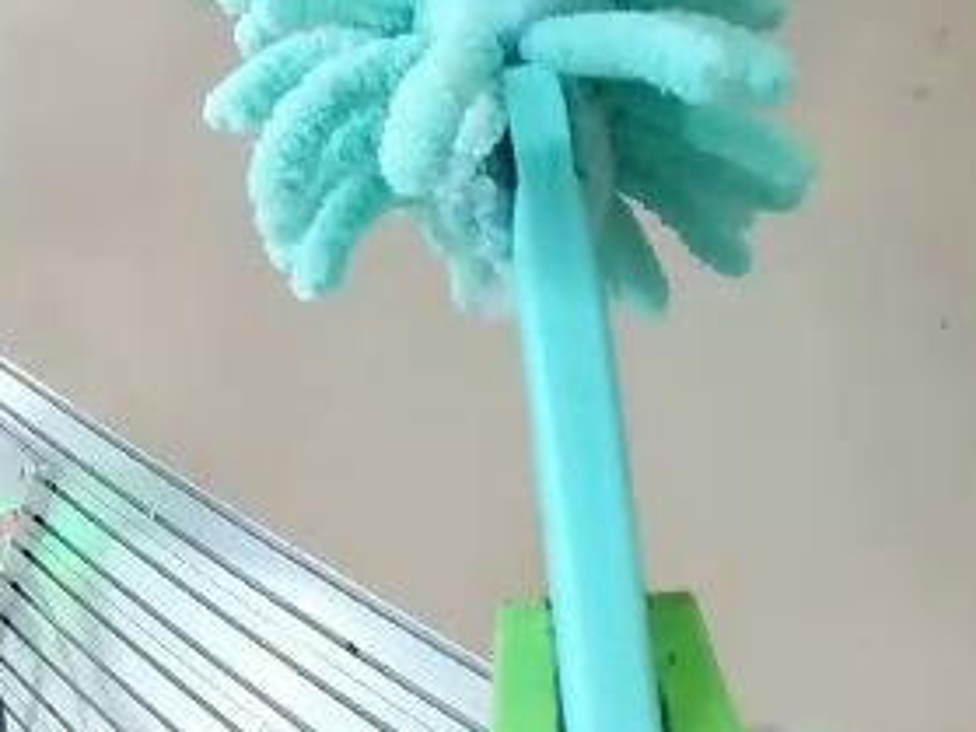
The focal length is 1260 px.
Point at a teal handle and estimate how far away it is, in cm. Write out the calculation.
Pixel: (603, 667)
Opposite edges: (549, 593), (643, 581)
Size in the image = √((643 - 549)² + (593 - 581)²) = 95 px
Real size ≈ 1.0 cm
Depth = focal length · real size / size in the image = 1260 · 1.0 / 95 = 13.3 cm
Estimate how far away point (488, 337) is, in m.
0.53
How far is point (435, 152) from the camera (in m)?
0.15
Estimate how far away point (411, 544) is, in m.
0.53
